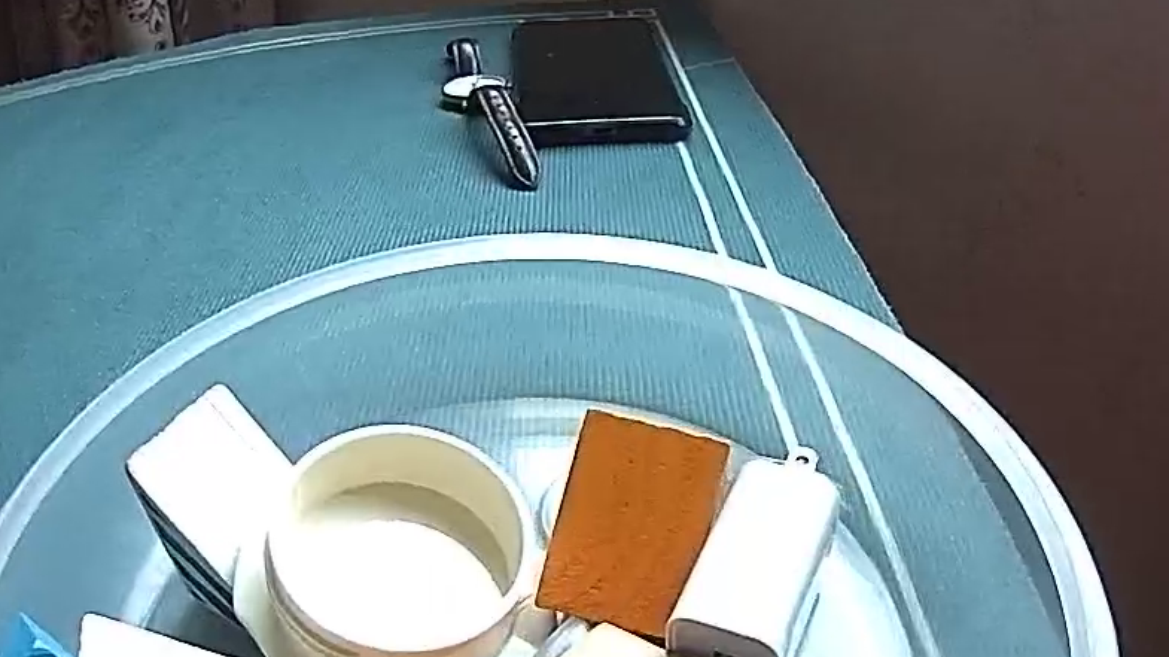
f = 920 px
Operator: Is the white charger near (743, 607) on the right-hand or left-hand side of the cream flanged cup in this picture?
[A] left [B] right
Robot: [B]
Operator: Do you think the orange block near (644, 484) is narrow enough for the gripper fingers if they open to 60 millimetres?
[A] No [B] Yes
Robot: [B]
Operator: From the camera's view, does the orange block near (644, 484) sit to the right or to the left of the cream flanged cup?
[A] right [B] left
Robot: [A]
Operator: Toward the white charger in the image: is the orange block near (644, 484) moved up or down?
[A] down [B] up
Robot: [A]
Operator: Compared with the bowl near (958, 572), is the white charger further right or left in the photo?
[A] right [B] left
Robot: [B]
